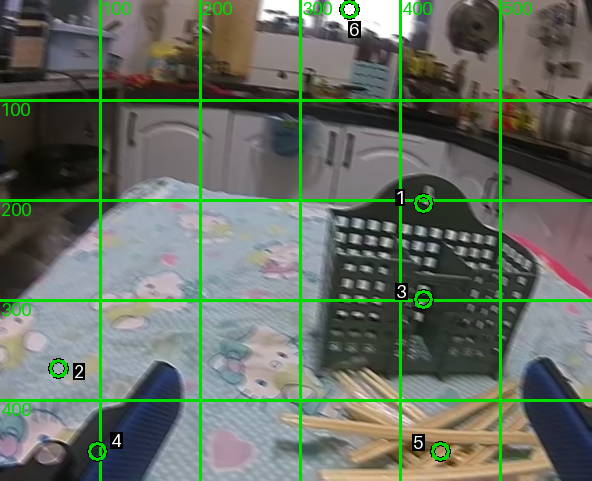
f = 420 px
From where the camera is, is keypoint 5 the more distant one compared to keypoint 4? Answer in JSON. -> {"value": true}
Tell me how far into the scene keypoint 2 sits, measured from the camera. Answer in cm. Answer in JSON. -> {"value_cm": 28.1}
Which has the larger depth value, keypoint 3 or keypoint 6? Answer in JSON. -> {"value": "keypoint 6"}
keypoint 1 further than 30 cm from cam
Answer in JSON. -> {"value": true}
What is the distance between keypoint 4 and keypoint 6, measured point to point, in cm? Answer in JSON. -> {"value_cm": 220.5}
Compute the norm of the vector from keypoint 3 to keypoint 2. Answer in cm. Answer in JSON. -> {"value_cm": 30.1}
